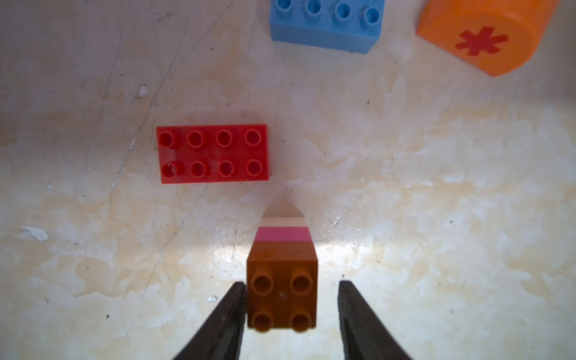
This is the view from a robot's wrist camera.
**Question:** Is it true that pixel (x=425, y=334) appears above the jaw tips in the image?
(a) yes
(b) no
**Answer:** (b)

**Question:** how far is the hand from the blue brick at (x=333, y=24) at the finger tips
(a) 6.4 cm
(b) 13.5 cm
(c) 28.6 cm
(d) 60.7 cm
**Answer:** (b)

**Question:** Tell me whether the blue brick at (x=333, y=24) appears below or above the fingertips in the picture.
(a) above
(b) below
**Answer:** (a)

